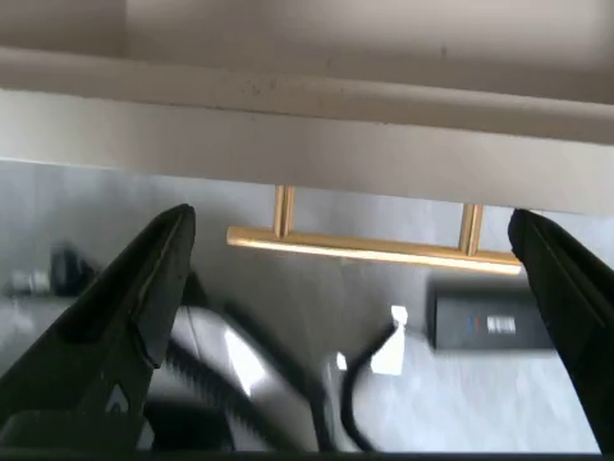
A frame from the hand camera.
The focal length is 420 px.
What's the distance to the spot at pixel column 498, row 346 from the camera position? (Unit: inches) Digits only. 26.8
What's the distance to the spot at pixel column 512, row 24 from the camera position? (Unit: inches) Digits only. 10.3
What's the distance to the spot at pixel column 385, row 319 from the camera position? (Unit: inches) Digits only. 27.4
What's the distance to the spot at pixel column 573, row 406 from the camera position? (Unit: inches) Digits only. 28.0
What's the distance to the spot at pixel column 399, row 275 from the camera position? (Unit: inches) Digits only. 26.7
